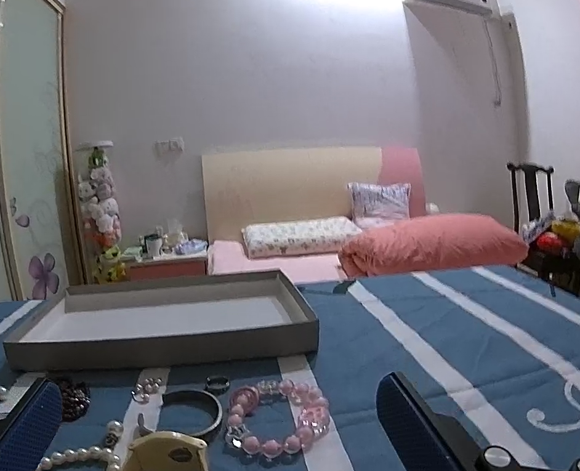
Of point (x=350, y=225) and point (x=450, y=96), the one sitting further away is point (x=450, y=96).
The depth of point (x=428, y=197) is 2.59 m.
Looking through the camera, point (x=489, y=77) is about 2.59 m away.
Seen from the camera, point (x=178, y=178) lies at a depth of 2.28 m.
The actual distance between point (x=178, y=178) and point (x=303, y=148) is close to 0.80 m.
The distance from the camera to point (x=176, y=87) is 2.20 m.
